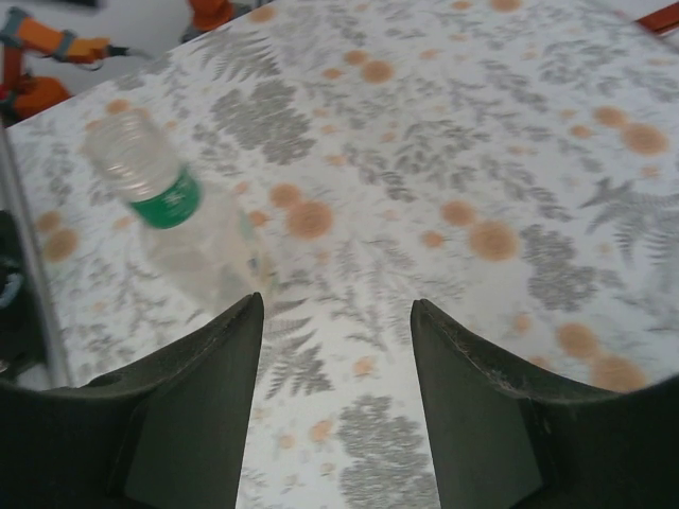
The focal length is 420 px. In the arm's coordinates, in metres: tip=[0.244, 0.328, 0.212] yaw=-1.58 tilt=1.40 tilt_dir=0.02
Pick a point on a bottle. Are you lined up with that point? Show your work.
Bottle: pixel (202, 243)
Going straight down, the gripper lands at: (371, 409)
Gap right in the image ~ -0.095 m
Gap up in the image ~ 0.077 m
Image right, in the arm's axes = (cos(yaw), sin(yaw)) = (cos(-1.58), sin(-1.58)) = (-0.009, -1.000)
Image up, in the arm's axes = (-sin(yaw), cos(yaw)) = (1.000, -0.009)
Move = gap right * image right + gap up * image up = -0.095 * (-0.009, -1.000) + 0.077 * (1.000, -0.009) = (0.078, 0.094) m
New position = tip + move = (0.244, 0.328) + (0.078, 0.094) = (0.322, 0.422) m
Distance to move = sqrt(0.078**2 + 0.094**2) = 0.122 m
Lined up (within 0.02 m)? 0.122 >= 0.02, so no
